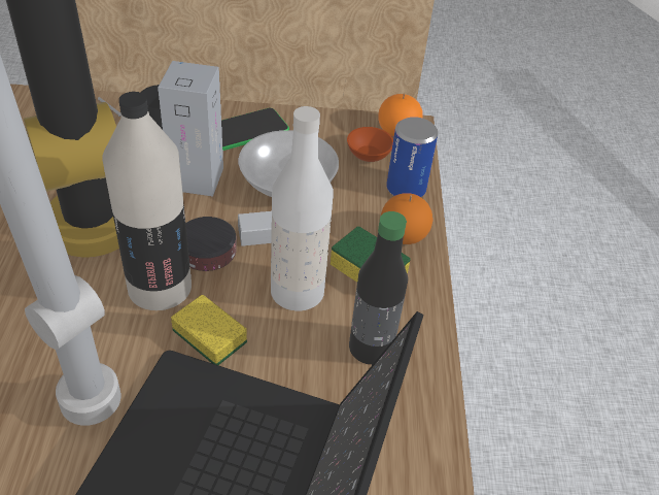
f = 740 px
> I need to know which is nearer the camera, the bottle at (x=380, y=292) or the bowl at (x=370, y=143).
The bottle.
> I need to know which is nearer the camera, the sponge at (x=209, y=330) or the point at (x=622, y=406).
The sponge at (x=209, y=330).
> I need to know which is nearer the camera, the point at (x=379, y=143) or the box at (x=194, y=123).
The box at (x=194, y=123).
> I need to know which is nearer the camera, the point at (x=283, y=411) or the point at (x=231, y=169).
The point at (x=283, y=411).
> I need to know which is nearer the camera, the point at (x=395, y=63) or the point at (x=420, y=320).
The point at (x=420, y=320).
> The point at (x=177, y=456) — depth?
33.5 in.
